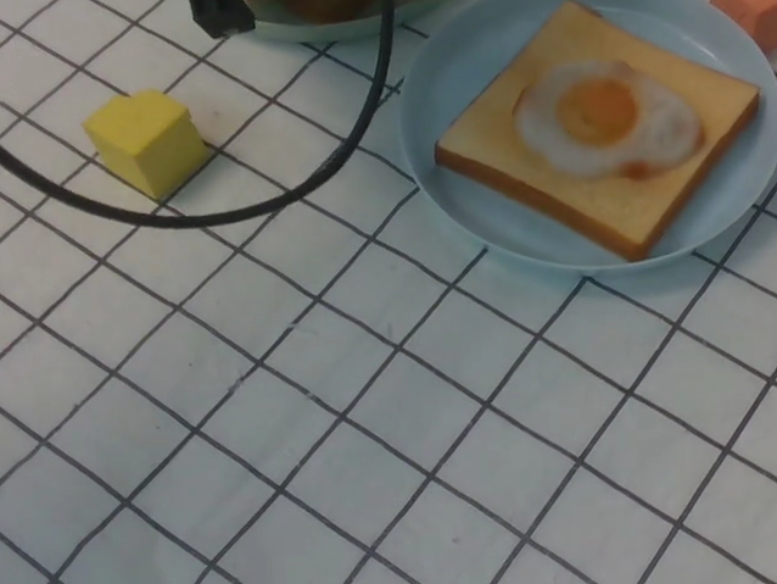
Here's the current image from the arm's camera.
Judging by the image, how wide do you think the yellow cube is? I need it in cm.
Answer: Around 4.7 cm across.
